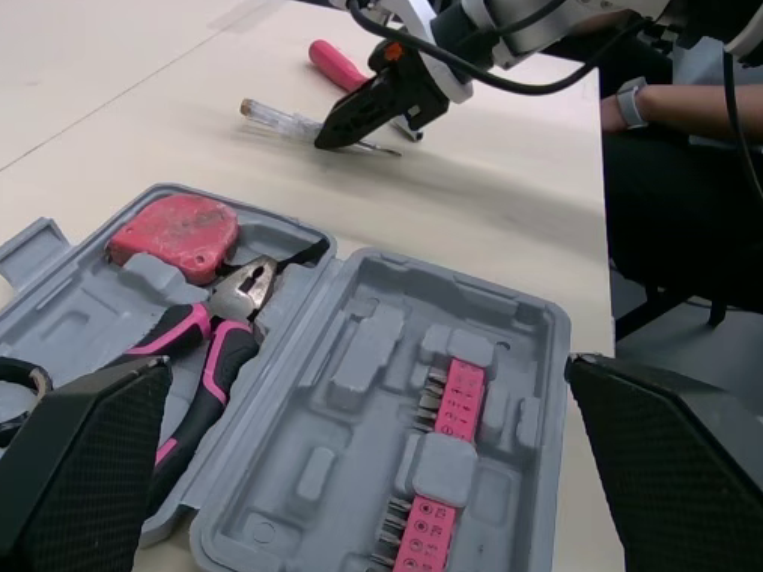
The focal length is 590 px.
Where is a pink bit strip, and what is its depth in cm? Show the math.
Location: (420, 560)
Edge pixels: (398, 556), (445, 568)
Span in pixels = sqrt((445 - 398)^2 + (568 - 556)^2) = 49 px
Physical span: about 1.7 cm
Distance from the camera = focal length * physical span / span in pixels = 590 * 1.7 / 49 = 20.5 cm
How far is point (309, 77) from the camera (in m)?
0.55
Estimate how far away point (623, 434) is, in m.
0.09
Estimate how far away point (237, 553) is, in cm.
19.8
